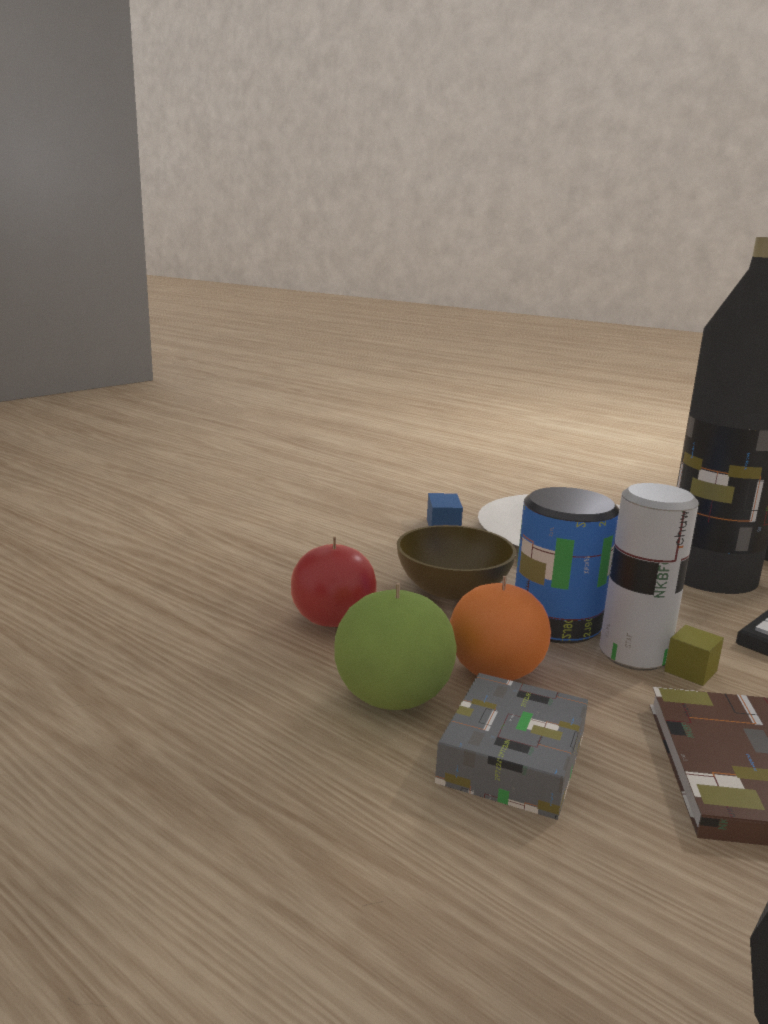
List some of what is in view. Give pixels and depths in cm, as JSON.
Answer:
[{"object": "block", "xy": [694, 654], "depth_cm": 57.0}]

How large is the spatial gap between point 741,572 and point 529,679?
0.27 metres

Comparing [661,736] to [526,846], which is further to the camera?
[661,736]

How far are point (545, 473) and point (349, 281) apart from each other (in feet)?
9.59

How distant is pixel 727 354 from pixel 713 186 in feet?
7.85

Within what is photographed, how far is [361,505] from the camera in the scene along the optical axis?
36.21 inches

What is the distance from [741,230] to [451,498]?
233.2 cm

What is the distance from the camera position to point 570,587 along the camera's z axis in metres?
0.60

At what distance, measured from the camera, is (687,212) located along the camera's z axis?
275.4cm

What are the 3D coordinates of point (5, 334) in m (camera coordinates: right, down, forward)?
(-0.642, -0.301, 1.330)

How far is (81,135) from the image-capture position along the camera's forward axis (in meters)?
1.35

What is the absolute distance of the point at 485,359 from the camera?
6.647 ft

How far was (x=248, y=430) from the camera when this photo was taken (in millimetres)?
1235

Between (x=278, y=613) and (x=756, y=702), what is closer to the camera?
(x=756, y=702)

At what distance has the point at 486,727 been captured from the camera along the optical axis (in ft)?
1.53

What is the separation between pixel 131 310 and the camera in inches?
59.30

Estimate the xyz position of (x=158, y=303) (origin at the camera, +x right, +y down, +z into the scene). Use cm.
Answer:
(-89.0, -82.3, 309.2)

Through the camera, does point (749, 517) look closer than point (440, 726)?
No
